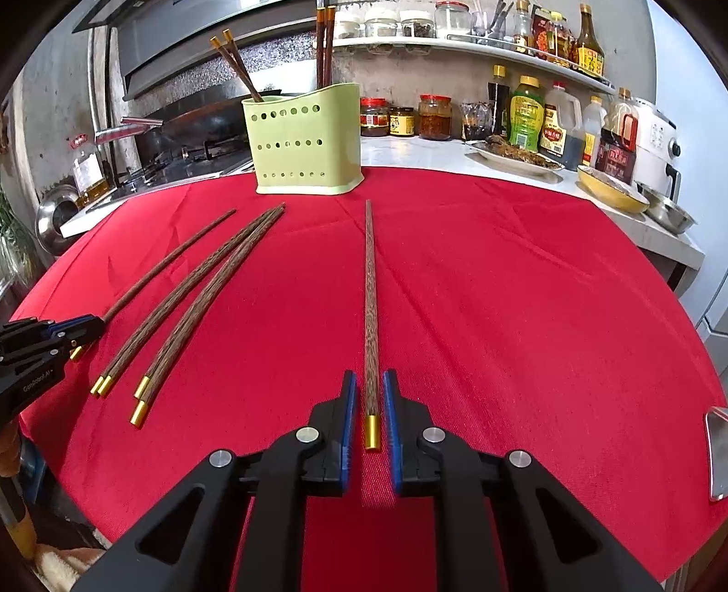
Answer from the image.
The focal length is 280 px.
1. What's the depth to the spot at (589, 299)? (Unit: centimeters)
Maybe 17.2 centimeters.
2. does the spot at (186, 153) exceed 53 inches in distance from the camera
no
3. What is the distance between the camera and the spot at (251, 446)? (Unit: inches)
It's about 4.3 inches away.
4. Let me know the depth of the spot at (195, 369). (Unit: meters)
Looks like 0.141 meters.
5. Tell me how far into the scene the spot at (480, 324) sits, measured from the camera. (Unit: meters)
That's 0.160 meters.
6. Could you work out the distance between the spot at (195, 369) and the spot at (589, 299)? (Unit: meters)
I'd say 0.283 meters.
